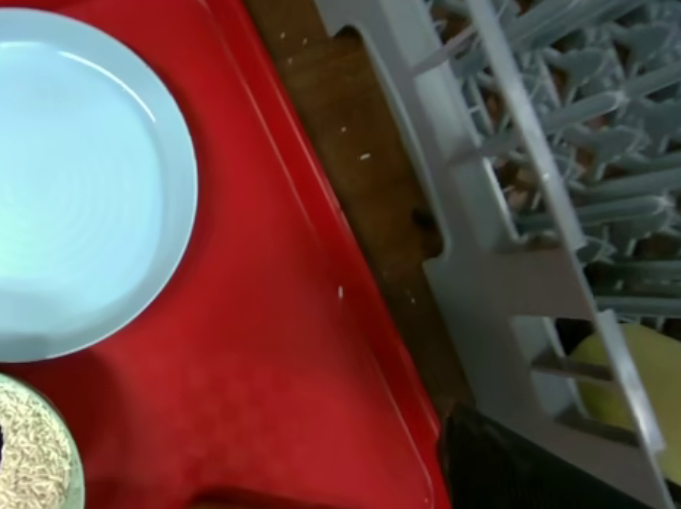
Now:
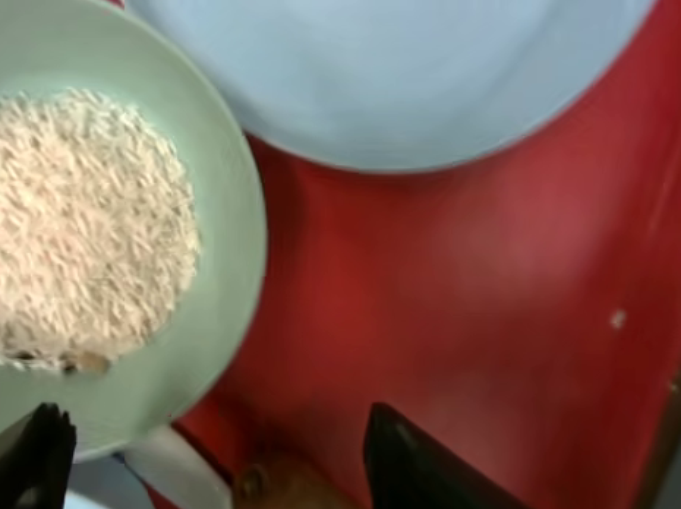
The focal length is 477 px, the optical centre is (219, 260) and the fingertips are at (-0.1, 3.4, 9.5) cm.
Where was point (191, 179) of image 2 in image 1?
[32, 395]
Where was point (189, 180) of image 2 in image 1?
[32, 396]
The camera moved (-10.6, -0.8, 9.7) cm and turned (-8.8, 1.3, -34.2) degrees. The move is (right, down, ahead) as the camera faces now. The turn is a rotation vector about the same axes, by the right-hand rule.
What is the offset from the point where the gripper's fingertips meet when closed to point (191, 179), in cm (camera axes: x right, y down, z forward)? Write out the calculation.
Match in image 1: (32, 395)
Lens distortion: small
Corrected for the turn = (32, 395) rotated by (8.8, -1.3, 34.2) degrees = (0, 194)
Disparity in x = 0 - 191 = -191 px
Pixels from centre = 0 - 219 = -219 px
Depth = (focal length · move right - pixels from centre · move ahead) / disparity = (477 · (-10.6) - (-219) · 9.7) / (-191) = (-5056.2 - (-2124.3)) / (-191) = -2931.9 / (-191) = 15.4 cm
Right of the camera = (x - centre x) · depth / focal length = (191 - 219) · 15.4 / 477 = -0.9 cm
Down from the camera = (y - centre y) · depth / focal length = (179 - 260) · 15.4 / 477 = -2.6 cm
From the fingertips = (right, down, depth) - fingertips = (-0.9, -2.6, 15.4) - (-0.1, 3.4, 9.5) = (-0.8, -6.0, 5.9) cm
Would the fingertips close on that exact spot? no
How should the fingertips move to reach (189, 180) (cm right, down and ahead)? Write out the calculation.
Match in image 1: (32, 396)
Lens distortion: small
Corrected for the turn = (32, 396) rotated by (8.8, -1.3, 34.2) degrees = (-1, 195)
Disparity in x = -1 - 189 = -190 px
Pixels from centre = -1 - 219 = -220 px
Depth = (focal length · move right - pixels from centre · move ahead) / disparity = (477 · (-10.6) - (-220) · 9.7) / (-190) = (-5056.2 - (-2134)) / (-190) = -2922.2 / (-190) = 15.4 cm
Right of the camera = (x - centre x) · depth / focal length = (189 - 219) · 15.4 / 477 = -1.0 cm
Down from the camera = (y - centre y) · depth / focal length = (180 - 260) · 15.4 / 477 = -2.6 cm
From the fingertips = (right, down, depth) - fingertips = (-1.0, -2.6, 15.4) - (-0.1, 3.4, 9.5) = (-0.9, -6.0, 5.9) cm
Would the fingertips close on that exact spot? no
